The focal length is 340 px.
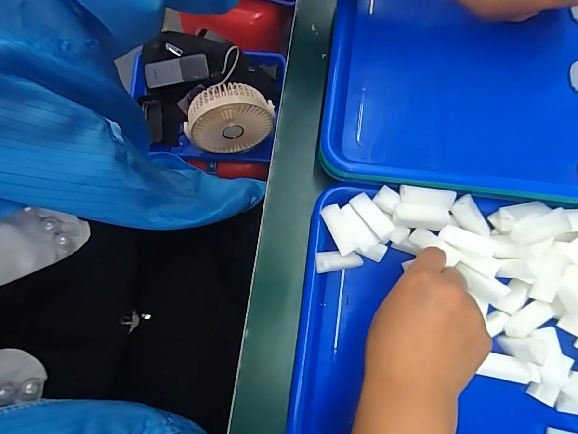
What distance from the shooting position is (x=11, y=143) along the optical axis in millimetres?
184

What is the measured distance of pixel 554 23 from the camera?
348mm

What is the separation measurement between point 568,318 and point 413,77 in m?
0.310

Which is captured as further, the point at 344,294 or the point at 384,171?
the point at 344,294

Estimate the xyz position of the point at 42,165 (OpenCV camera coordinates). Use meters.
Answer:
(-0.143, -0.030, 0.195)

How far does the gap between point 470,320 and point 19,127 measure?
0.296 meters

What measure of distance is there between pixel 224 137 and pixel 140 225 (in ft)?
1.283

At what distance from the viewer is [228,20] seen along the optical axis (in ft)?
2.581

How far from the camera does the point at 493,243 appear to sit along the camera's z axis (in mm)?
296

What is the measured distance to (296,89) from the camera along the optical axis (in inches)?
17.29

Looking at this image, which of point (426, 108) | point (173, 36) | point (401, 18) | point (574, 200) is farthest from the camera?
point (173, 36)

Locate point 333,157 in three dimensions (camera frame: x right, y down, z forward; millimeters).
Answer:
(40, -53, 301)

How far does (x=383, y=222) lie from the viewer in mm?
299

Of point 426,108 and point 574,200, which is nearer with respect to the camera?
point 574,200

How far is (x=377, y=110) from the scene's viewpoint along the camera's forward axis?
1.567ft

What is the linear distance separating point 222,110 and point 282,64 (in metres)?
0.238

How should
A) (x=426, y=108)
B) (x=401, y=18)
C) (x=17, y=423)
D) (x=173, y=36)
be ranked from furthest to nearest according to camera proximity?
(x=173, y=36), (x=426, y=108), (x=401, y=18), (x=17, y=423)

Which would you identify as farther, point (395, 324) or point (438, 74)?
point (438, 74)

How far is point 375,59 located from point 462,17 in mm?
103

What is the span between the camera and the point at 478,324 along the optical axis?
224 millimetres

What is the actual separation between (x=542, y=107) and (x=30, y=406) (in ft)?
1.687

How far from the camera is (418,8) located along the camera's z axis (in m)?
0.367

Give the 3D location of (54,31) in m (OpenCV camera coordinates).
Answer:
(-0.143, -0.113, 0.205)
